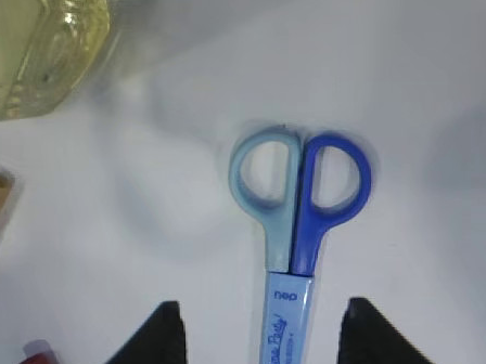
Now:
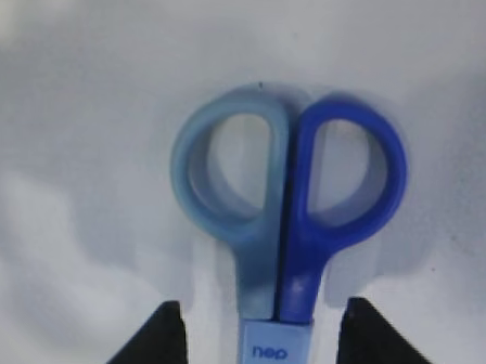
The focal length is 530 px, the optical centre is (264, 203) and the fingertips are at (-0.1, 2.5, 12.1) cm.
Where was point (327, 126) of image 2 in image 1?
[323, 149]
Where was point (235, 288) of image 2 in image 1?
[264, 255]
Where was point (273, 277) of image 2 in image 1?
[288, 245]
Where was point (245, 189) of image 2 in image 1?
[273, 188]
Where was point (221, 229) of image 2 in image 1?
[257, 212]
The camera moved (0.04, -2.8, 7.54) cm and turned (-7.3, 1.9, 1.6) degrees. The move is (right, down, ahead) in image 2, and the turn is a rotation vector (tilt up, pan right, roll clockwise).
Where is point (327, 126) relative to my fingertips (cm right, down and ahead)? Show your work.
Match in image 1: (323, 149)
Lens distortion: small
With the camera's turn undone = (323, 149) rotated by (7.3, -1.9, -1.6) degrees = (304, 78)
Shift in y = 78 - 126 = -48 px
Pixels from centre = 78 - 203 = -125 px
Depth = (focal length * move down - pixels from centre * move ahead) / shift = (530 * (-2.8) - (-125) * 7.54) / (-48) = (-1484 - (-942.5)) / (-48) = -541.5 / (-48) = 11.3 cm
Right of the camera = (x - centre x) * depth / focal length = (327 - 264) * 11.3 / 530 = 1.3 cm
Down from the camera = (y - centre y) * depth / focal length = (126 - 203) * 11.3 / 530 = -1.6 cm
Offset = (right, down, depth) - fingertips = (1.3, -1.6, 11.3) - (-0.1, 2.5, 12.1) = (1.4, -4.1, -0.8) cm
Between the fingers? no
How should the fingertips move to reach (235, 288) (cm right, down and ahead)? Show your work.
Match in image 1: (264, 255)
Lens distortion: small
With the camera's turn undone = (264, 255) rotated by (7.3, -1.9, -1.6) degrees = (247, 188)
Shift in y = 188 - 288 = -100 px
Pixels from centre = 188 - 203 = -15 px
Depth = (focal length * move down - pixels from centre * move ahead) / shift = (530 * (-2.8) - (-15) * 7.54) / (-100) = (-1484 - (-113.1)) / (-100) = -1370.9 / (-100) = 13.7 cm
Right of the camera = (x - centre x) * depth / focal length = (235 - 264) * 13.7 / 530 = -0.7 cm
Down from the camera = (y - centre y) * depth / focal length = (288 - 203) * 13.7 / 530 = 2.2 cm
Offset = (right, down, depth) - fingertips = (-0.7, 2.2, 13.7) - (-0.1, 2.5, 12.1) = (-0.6, -0.3, 1.6) cm
Between the fingers? no
